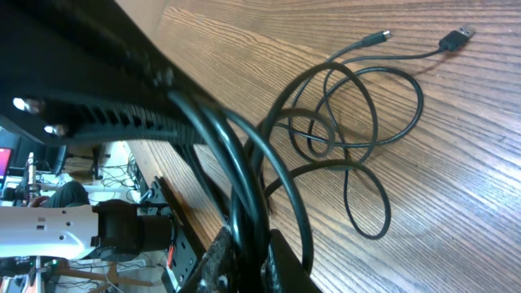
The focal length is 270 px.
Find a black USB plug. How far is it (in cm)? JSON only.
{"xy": [458, 37], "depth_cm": 24.4}
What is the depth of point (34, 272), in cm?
141.4
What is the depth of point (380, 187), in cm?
27.6
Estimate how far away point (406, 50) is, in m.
0.283
